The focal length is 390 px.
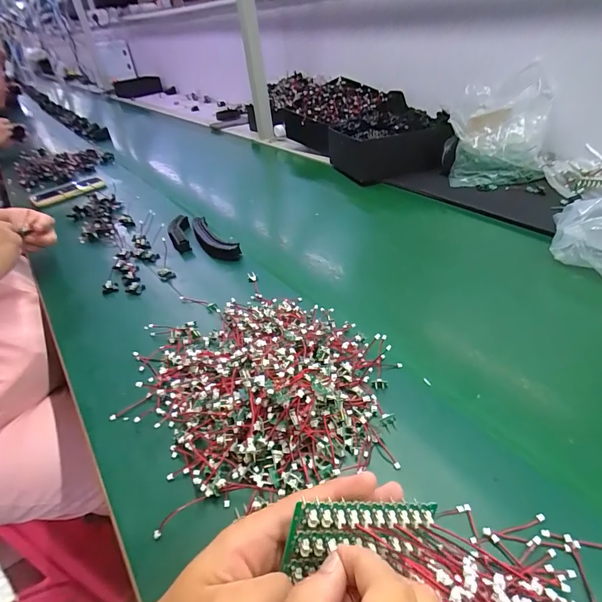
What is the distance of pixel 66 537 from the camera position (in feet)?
2.531

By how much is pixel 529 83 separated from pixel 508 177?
0.797 feet

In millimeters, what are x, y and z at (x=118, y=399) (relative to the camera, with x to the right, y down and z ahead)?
(-200, 108, 426)

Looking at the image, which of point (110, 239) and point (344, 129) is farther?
point (344, 129)

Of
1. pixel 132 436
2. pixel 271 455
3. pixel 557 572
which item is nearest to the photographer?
pixel 557 572

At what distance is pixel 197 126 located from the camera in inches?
66.46

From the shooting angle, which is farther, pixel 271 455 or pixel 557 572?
pixel 271 455

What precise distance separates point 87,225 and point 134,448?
610 mm

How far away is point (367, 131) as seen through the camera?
0.882m

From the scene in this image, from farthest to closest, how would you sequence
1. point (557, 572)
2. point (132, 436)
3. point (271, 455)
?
1. point (132, 436)
2. point (271, 455)
3. point (557, 572)

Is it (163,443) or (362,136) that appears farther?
(362,136)

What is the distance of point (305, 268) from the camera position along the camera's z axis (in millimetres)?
978

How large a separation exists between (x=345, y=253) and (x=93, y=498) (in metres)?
0.667

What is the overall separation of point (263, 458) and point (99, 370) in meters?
0.248

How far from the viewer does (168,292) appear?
0.604 metres

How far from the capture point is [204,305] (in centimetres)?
55.1

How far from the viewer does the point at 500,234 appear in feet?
2.424

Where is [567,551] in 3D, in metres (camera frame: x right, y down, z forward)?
(0.185, 0.174, 0.270)

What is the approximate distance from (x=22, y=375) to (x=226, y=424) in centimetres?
39.9

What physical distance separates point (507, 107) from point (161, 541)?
1.009 metres

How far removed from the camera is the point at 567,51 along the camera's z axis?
0.899m

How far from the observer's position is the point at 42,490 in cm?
56.2

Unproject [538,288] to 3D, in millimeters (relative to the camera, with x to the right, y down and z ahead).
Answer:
(440, -24, 722)
